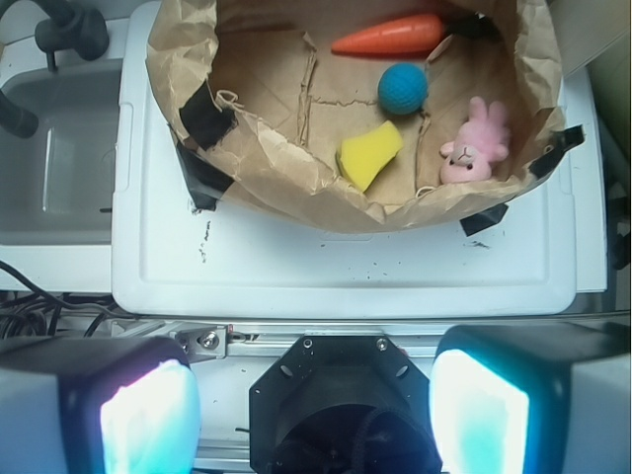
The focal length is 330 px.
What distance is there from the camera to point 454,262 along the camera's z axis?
276mm

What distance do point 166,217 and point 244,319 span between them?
0.113 meters

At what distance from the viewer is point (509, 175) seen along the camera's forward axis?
241 millimetres

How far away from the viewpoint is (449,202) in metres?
0.158

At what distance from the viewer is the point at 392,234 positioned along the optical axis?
0.279 m

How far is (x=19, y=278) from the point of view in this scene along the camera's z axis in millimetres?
289

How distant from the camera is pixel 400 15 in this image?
27.1 centimetres

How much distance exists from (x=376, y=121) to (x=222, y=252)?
0.178 m

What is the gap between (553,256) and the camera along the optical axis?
273 millimetres

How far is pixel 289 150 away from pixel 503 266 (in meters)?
0.221

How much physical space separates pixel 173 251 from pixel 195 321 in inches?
2.52

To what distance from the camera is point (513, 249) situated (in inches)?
10.82

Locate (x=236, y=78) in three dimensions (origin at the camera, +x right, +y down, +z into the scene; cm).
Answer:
(-5.7, -14.6, 28.6)

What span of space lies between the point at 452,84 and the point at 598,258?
20.6 cm

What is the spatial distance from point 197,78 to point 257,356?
0.214 metres

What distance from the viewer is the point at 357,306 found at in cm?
27.5

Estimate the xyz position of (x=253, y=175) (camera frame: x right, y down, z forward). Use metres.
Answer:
(-0.025, -0.035, 0.172)

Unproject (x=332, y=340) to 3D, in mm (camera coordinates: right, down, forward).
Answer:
(26, 80, 265)
